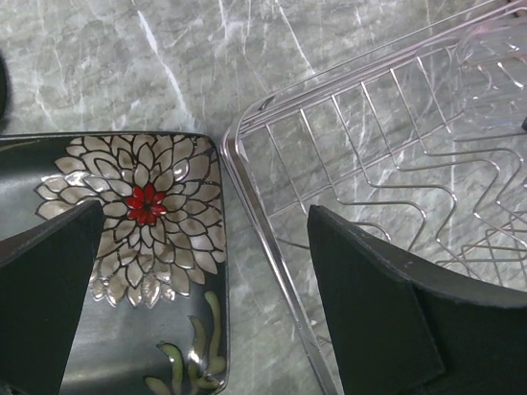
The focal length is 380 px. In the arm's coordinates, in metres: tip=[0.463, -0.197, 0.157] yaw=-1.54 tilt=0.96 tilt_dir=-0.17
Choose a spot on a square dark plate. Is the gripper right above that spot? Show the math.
Square dark plate: at (144, 221)
Going straight down, the gripper lands at: (164, 199)
Error right in the picture ~ -0.014 m
Error up in the picture ~ -0.017 m
Picture right, in the arm's axes = (cos(yaw), sin(yaw)) = (cos(-1.54), sin(-1.54)) = (0.031, -1.000)
Picture up, in the arm's axes = (-sin(yaw), cos(yaw)) = (1.000, 0.031)
Move = error right * picture right + error up * picture up = -0.014 * (0.031, -1.000) + (-0.017) * (1.000, 0.031) = (-0.017, 0.013) m
Target = tip + move = (0.463, -0.197) + (-0.017, 0.013) = (0.446, -0.184) m
Length of the move = sqrt((-0.017)**2 + 0.013**2) = 0.021 m
Lined up (within 0.02 m)? 0.021 >= 0.02, so no
